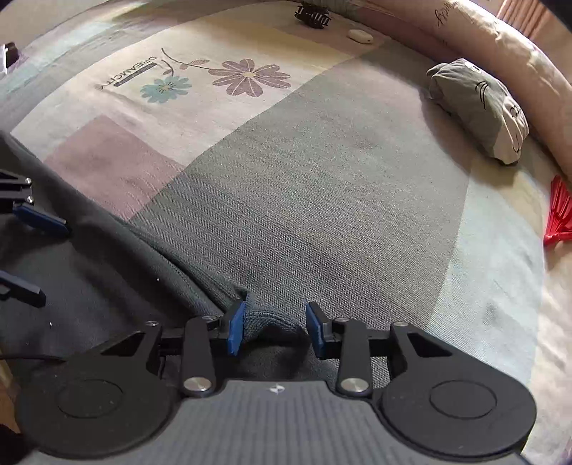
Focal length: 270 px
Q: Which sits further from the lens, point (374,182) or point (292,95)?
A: point (292,95)
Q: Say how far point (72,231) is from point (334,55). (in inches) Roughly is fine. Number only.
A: 17
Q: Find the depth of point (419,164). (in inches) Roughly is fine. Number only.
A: 10
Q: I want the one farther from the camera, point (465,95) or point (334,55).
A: point (334,55)
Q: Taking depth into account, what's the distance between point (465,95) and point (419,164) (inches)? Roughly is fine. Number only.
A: 7
